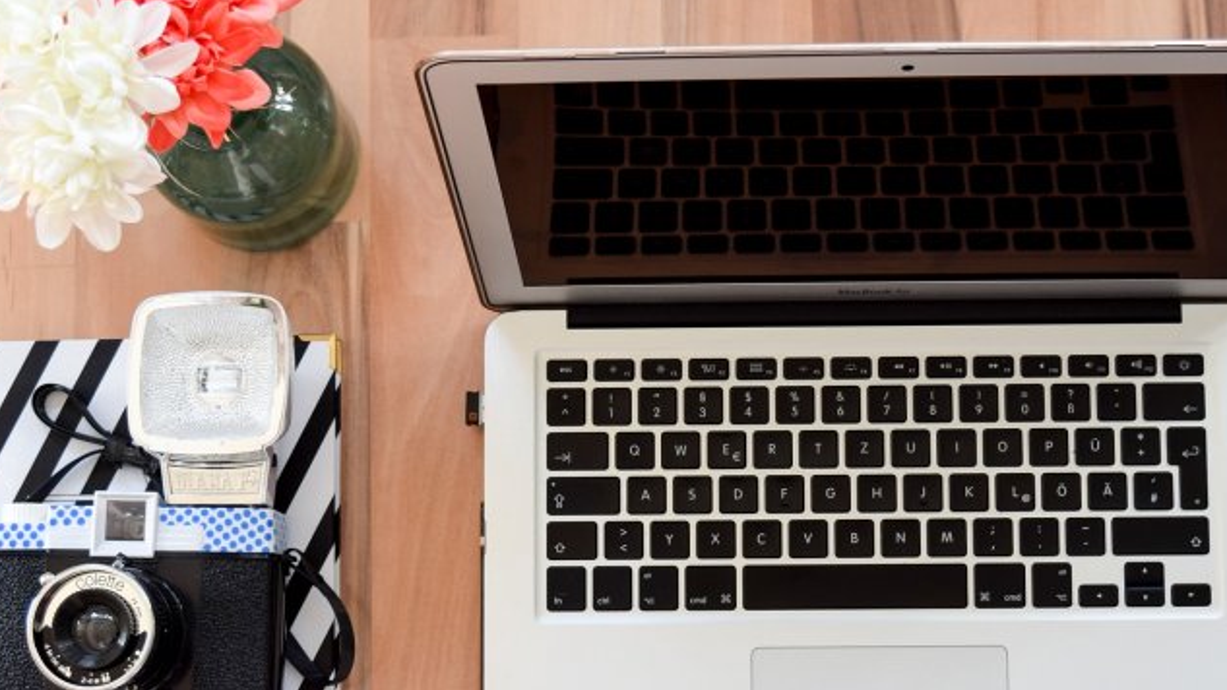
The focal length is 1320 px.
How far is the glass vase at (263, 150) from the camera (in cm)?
78.8
